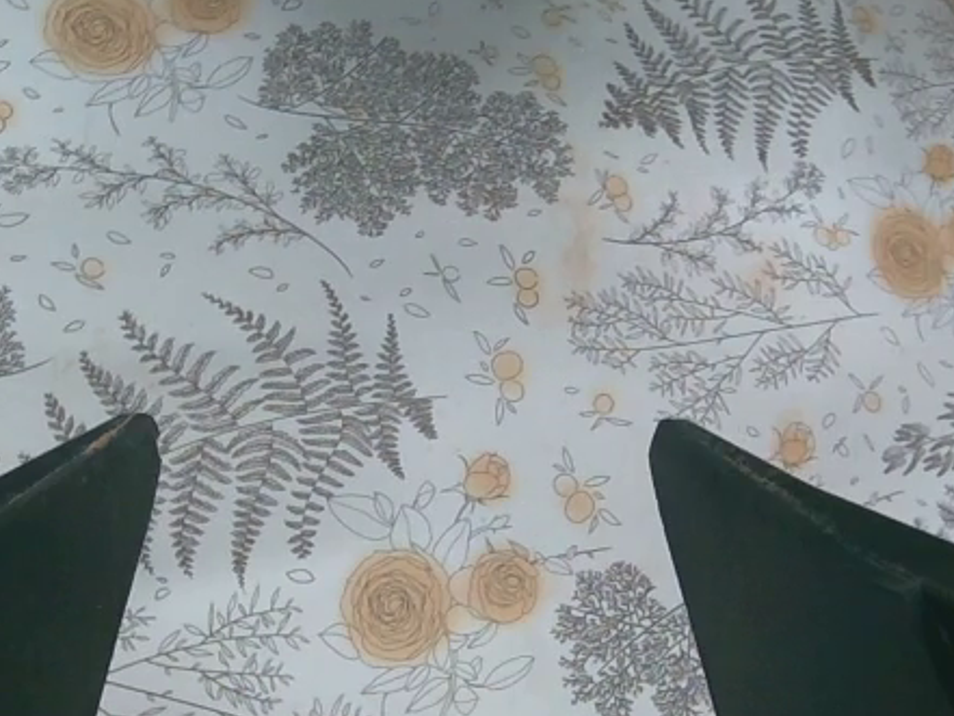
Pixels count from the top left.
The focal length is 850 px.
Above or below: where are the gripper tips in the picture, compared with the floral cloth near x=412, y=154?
Below.

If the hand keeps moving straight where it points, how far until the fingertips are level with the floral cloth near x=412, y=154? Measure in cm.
About 18.9 cm.

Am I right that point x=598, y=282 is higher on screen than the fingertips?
Yes.

